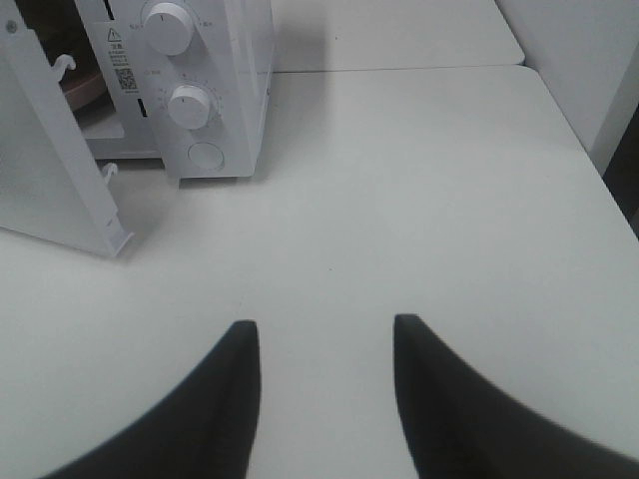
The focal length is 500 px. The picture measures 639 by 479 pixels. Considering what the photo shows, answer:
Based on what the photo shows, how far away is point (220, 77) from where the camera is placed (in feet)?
1.456

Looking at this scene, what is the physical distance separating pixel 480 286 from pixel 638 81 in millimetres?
289

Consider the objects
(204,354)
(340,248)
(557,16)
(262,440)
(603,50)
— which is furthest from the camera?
(557,16)

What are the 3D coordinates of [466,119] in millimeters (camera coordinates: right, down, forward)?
(179, -124, 613)

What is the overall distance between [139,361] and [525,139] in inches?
18.54

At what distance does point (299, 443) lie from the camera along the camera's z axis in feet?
1.160

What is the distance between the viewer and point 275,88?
675 mm

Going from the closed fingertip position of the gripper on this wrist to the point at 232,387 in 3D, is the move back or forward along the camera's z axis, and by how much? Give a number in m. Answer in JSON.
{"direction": "back", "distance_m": 0.032}

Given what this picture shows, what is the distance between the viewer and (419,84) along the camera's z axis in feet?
2.200

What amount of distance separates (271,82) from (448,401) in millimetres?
643

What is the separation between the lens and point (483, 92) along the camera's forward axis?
65.3 centimetres

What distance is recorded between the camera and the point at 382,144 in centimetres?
58.4

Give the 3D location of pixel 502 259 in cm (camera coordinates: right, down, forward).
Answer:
(16.8, 3.6, 46.1)

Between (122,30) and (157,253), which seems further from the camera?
(157,253)

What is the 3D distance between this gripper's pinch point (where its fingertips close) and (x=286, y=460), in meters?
0.263

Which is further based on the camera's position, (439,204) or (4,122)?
(439,204)

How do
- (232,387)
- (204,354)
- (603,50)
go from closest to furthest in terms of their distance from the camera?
(232,387)
(204,354)
(603,50)

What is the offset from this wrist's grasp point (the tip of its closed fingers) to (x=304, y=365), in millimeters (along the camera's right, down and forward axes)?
(-13, 83, 274)

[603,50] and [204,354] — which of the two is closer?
[204,354]

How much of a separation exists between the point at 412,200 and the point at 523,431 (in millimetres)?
457

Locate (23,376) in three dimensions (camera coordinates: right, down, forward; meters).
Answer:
(-0.233, 0.123, 0.396)

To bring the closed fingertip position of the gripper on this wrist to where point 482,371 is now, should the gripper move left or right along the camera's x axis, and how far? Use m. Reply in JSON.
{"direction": "right", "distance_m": 0.125}

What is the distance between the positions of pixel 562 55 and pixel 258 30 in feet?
1.246

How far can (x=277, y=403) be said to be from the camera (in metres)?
0.374

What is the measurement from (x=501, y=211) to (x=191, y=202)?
12.58 inches

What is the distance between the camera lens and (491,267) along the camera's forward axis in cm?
45.5

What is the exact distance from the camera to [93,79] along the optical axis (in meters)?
0.545
